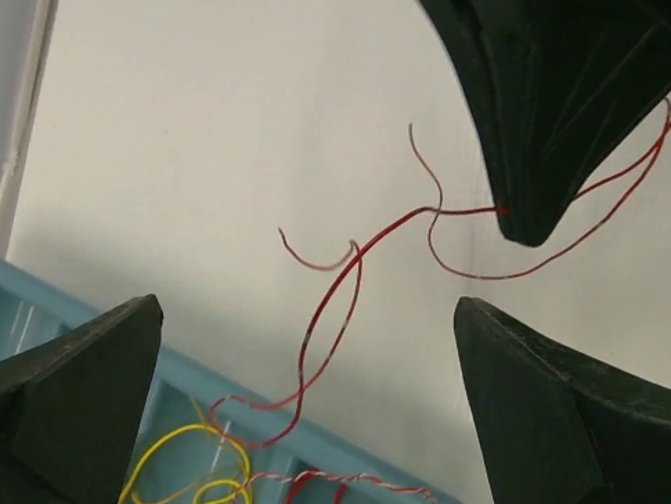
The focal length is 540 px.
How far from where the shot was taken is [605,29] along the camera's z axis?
159mm

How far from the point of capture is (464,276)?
366 millimetres

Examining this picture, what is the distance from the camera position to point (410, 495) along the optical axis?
0.27 meters

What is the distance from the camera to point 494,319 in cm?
12.1

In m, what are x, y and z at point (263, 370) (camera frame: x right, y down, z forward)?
(-0.056, 0.091, 0.419)

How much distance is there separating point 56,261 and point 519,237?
48.1 centimetres

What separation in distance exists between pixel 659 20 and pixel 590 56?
0.02 meters

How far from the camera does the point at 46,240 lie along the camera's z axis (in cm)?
54.1

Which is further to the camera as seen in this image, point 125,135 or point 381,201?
point 125,135

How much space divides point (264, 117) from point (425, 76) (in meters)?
0.14

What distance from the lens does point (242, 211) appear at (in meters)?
0.45

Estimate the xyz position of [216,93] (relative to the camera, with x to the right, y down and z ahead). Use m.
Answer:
(-0.105, -0.140, 0.476)

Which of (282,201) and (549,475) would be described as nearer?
(549,475)

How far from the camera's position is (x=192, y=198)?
0.47m

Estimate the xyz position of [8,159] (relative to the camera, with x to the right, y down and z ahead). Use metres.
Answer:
(-0.361, -0.102, 0.587)

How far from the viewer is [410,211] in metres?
0.39

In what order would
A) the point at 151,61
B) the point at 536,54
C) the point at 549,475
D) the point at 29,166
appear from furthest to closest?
1. the point at 29,166
2. the point at 151,61
3. the point at 536,54
4. the point at 549,475

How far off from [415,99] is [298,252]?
145mm

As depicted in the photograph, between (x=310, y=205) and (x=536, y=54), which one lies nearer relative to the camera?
(x=536, y=54)

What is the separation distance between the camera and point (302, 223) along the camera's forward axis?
1.386 ft

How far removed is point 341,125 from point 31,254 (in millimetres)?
356

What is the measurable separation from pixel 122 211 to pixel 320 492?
12.13 inches

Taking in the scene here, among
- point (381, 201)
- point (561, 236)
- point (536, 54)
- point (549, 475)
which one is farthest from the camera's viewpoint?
point (381, 201)
